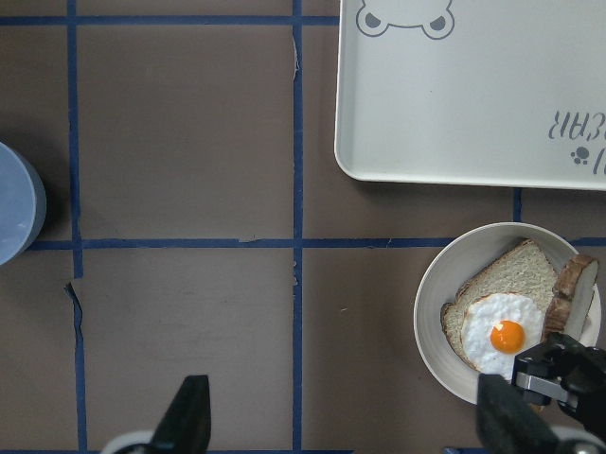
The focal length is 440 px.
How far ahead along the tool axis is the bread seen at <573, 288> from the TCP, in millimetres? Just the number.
202
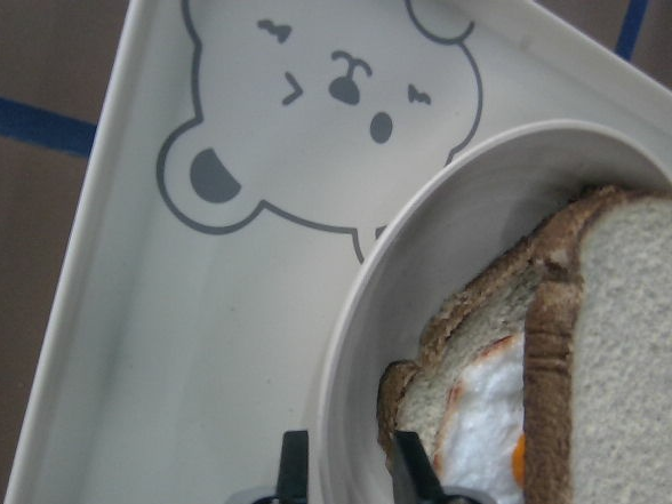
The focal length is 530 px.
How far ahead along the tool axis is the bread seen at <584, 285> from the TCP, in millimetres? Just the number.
29
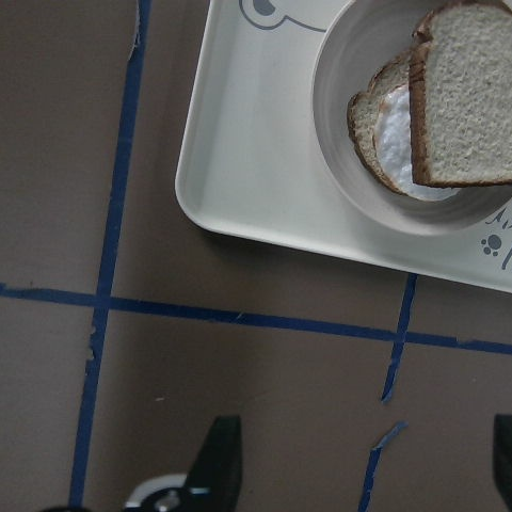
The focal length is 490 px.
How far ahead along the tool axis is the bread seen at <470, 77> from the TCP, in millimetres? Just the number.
204
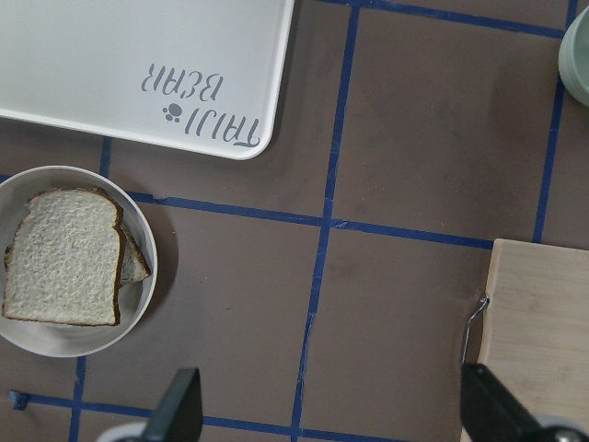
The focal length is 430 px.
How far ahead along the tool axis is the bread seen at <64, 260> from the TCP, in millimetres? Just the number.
267
